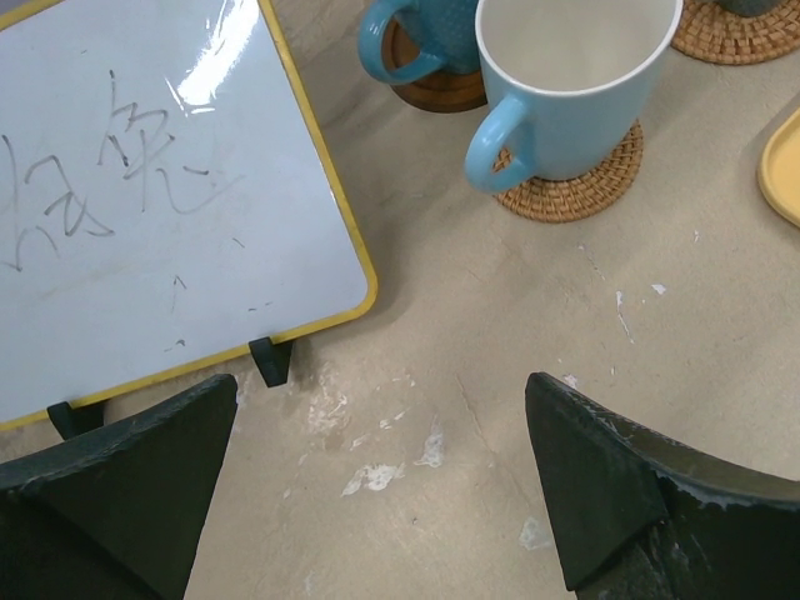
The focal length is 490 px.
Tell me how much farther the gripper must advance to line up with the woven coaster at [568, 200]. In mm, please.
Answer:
161 millimetres
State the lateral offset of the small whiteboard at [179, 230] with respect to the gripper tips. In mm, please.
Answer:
122 millimetres to the left
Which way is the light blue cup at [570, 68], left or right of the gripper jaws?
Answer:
right
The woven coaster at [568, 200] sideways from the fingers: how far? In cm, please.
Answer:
10.7 centimetres to the right
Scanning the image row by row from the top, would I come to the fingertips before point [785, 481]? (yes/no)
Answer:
yes
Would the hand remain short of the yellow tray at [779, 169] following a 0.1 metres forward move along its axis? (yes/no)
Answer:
yes
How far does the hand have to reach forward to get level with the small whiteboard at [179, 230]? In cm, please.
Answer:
13.8 centimetres
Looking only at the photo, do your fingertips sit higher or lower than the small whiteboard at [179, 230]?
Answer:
lower
